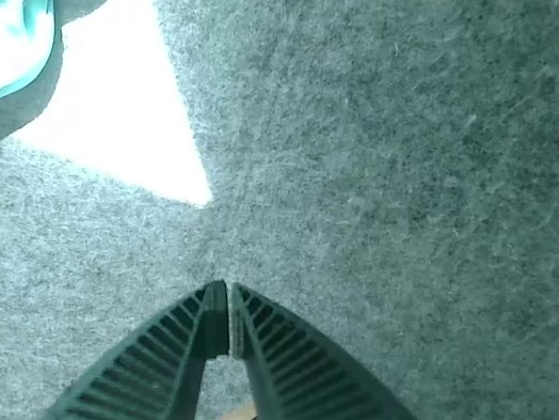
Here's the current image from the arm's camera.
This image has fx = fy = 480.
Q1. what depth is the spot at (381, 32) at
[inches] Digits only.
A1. 8.1

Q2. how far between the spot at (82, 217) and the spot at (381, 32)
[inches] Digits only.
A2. 6.2

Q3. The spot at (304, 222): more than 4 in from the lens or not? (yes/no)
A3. Yes

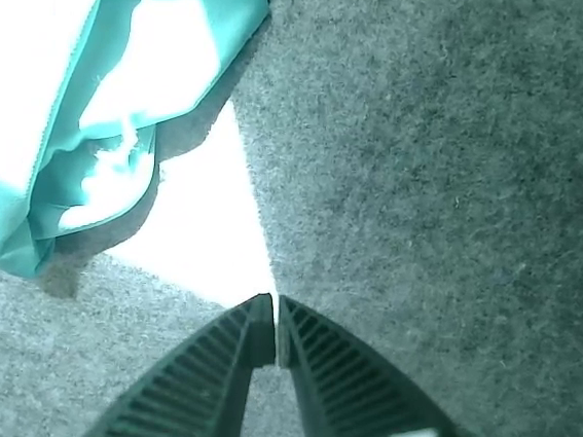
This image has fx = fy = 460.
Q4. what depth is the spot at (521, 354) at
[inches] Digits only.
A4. 9.0

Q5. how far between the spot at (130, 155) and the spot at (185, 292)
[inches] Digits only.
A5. 2.8

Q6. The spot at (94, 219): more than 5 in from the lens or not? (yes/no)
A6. Yes

